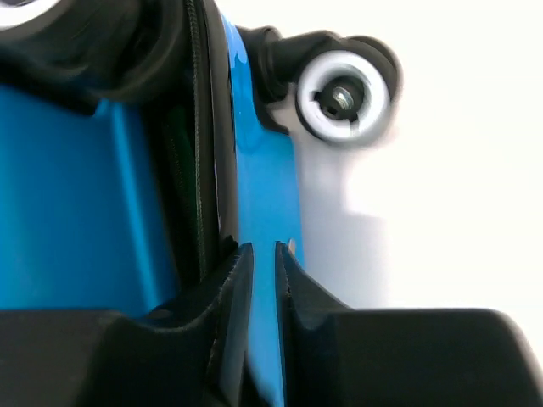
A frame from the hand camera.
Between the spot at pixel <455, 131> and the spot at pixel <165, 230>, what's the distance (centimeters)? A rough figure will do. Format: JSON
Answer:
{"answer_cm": 18}
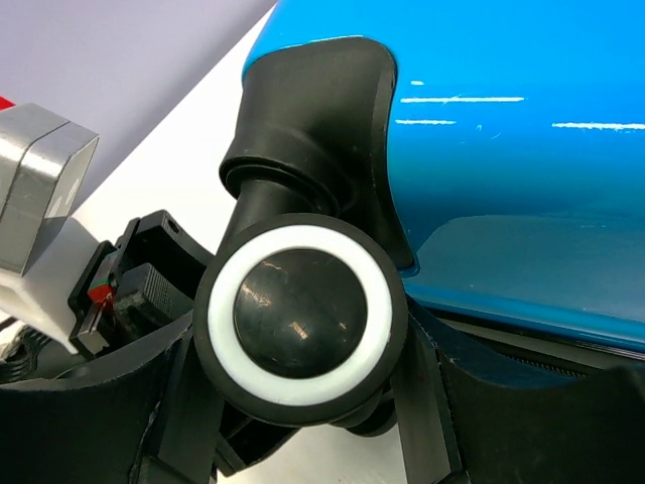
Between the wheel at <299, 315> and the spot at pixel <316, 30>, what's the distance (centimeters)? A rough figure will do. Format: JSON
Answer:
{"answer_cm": 9}
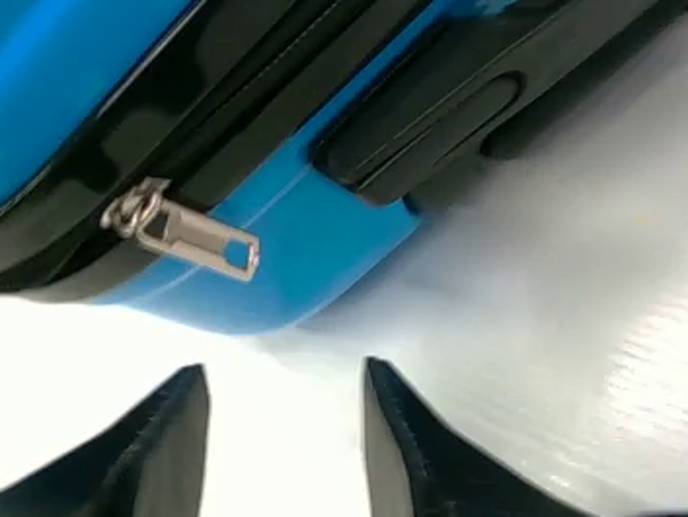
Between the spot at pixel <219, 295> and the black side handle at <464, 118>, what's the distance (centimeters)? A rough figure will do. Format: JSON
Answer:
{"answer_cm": 8}
